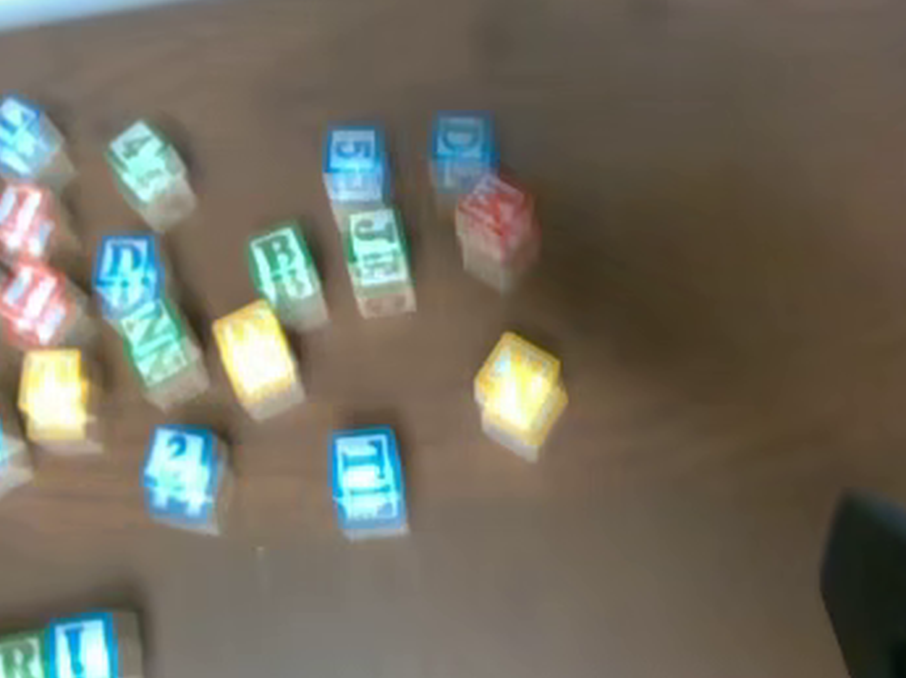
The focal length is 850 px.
Query: Given a maximum jaw aperture of 8 centimetres, is the blue cube at column 126, row 276 too wide to be grasped between the jaws?
1. Yes
2. No
Result: 2. No
Query: which direction does the blue cube at column 126, row 276 have to move sideways to be centered in the pic?
1. left
2. right
Result: 2. right
